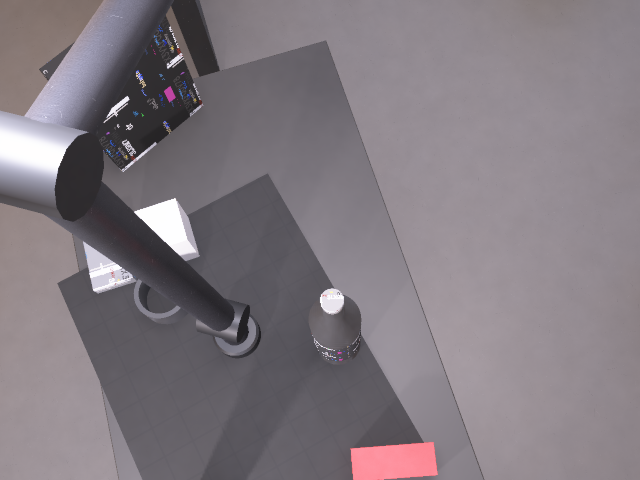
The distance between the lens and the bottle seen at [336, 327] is 36.6 inches.
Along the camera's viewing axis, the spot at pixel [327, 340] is 37.7 inches out.
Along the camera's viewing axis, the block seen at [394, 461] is 40.3 inches out.
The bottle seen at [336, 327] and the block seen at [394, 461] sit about 9.8 inches from each other.
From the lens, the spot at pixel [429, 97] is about 88.0 inches away.
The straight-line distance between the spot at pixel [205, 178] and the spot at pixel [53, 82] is 31.5 inches.
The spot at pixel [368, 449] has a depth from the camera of 40.6 inches.
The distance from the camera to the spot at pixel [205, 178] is 49.8 inches.
